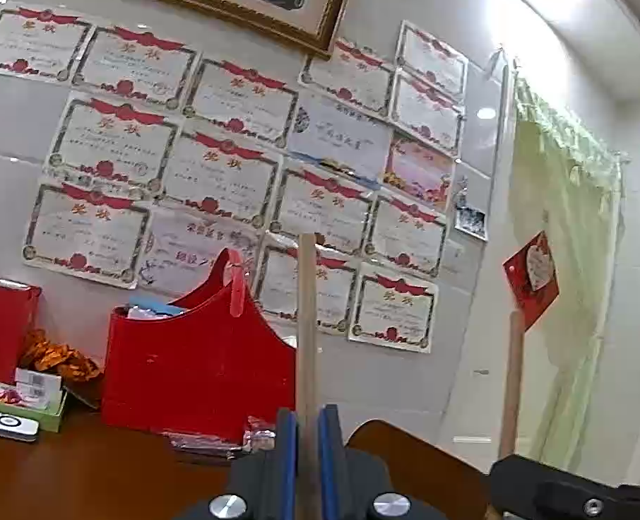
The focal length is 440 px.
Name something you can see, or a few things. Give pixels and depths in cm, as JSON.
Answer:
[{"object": "wooden chopstick", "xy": [308, 334], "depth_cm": 14.1}, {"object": "red box", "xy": [6, 327], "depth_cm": 64.8}]

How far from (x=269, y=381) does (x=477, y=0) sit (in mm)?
1564

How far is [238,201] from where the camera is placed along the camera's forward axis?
0.999 metres

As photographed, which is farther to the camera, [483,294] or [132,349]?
[483,294]

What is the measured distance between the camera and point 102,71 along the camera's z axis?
0.852m

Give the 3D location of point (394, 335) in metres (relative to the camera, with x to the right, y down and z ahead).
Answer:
(0.209, 0.207, 1.187)

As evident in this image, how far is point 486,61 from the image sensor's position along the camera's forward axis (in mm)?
1391

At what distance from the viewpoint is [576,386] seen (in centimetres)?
169.9

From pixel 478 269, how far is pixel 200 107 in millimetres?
958

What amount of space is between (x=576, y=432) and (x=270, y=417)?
1.682 meters

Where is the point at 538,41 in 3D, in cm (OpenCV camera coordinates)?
(95.9, -99.0, 156.9)

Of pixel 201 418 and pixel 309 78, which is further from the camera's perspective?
pixel 309 78

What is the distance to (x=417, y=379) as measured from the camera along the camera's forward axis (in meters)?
1.224

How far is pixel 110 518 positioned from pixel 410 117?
121.0 cm

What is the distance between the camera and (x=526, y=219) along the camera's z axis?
5.036 feet

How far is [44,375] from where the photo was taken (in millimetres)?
674

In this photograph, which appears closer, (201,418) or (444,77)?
(201,418)

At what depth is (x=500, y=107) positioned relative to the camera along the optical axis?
1409mm
